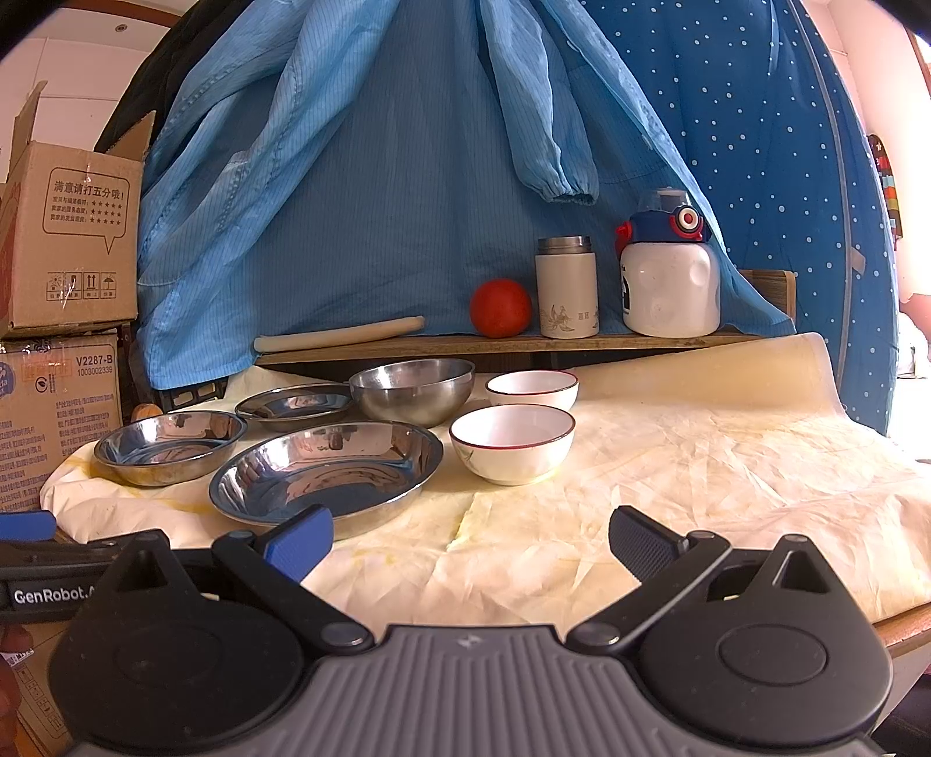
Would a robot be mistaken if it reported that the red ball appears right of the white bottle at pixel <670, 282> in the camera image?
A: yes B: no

A

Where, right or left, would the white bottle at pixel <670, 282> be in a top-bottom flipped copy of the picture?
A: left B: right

B

